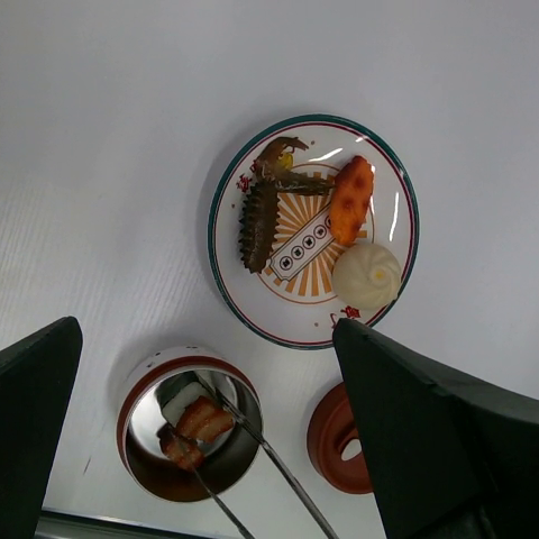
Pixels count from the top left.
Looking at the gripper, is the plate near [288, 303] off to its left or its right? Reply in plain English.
In this image, the plate near [288, 303] sits on the gripper's right.
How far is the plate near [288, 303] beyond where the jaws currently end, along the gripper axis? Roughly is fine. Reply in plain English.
The forward offset of the plate near [288, 303] from the gripper's fingertips along the tool axis is 0.15m.
